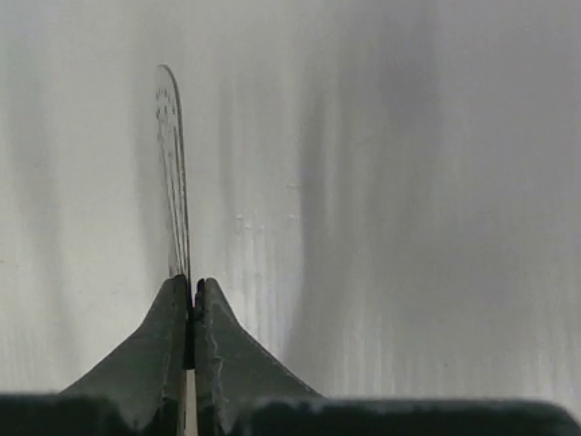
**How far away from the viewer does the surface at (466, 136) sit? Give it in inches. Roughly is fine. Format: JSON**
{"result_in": 7}

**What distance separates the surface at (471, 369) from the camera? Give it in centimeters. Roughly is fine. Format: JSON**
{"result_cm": 19}

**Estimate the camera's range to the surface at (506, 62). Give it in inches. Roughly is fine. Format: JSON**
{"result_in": 7}

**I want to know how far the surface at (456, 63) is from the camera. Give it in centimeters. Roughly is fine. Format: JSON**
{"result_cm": 19}

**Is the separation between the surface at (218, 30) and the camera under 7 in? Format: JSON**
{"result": false}

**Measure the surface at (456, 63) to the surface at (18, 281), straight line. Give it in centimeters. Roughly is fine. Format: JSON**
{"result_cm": 19}

